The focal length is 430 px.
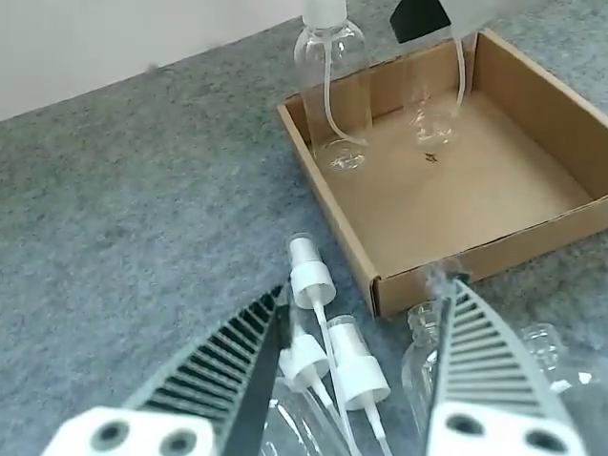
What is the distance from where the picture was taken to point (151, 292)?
268 mm

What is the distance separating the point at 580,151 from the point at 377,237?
0.12 m

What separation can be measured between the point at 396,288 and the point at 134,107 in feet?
1.00

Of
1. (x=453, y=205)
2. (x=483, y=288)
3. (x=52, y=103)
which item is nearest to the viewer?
(x=483, y=288)

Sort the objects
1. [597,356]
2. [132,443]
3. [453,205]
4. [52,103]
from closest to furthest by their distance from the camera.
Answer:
[132,443] < [597,356] < [453,205] < [52,103]

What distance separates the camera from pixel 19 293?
0.943 feet

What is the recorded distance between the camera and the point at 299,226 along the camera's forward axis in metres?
0.28

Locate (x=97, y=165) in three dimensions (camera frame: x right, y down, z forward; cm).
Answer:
(-16.7, -5.1, 35.1)

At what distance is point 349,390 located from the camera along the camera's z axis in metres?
0.19

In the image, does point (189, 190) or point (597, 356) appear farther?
point (189, 190)

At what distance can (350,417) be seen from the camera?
203 mm

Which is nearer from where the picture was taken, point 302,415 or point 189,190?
point 302,415

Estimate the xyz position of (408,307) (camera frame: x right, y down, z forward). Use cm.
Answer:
(5.5, 4.2, 22.7)

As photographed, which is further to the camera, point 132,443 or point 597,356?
point 597,356

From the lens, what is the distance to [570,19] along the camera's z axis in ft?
1.14

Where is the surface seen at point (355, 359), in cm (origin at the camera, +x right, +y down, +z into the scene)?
(2.4, 6.2, 20.3)

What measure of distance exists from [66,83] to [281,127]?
0.23 m

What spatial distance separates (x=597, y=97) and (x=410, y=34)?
0.562 ft

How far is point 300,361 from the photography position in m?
0.20

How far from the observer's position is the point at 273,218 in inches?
11.17

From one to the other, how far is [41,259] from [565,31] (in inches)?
16.87

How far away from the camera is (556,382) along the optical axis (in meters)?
0.20

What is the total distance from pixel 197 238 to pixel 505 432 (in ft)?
0.78
